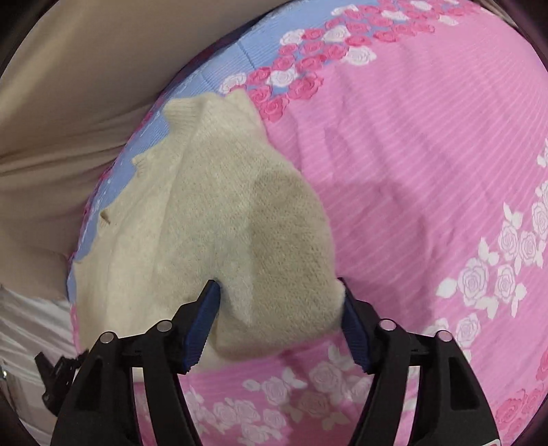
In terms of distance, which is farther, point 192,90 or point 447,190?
point 192,90

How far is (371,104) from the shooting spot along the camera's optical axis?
12.4cm

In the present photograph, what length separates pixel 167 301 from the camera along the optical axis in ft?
0.502

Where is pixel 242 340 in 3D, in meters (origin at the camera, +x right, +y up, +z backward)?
(-0.019, -0.063, -0.112)

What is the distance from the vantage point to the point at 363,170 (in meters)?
0.120

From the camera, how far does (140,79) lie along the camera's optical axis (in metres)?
0.254

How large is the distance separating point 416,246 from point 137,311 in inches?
9.89

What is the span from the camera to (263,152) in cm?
12.6

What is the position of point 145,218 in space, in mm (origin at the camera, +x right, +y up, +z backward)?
(-138, 14, -195)

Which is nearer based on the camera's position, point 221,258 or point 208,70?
point 221,258

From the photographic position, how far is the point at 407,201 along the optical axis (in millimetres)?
104

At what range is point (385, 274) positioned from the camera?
0.103 metres

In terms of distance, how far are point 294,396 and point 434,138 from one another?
0.193m

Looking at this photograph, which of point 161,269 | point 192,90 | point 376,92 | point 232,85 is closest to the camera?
point 376,92

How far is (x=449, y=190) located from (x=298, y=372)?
0.144 metres

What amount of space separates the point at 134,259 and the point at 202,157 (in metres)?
0.142

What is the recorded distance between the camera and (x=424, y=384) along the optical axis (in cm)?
4.9
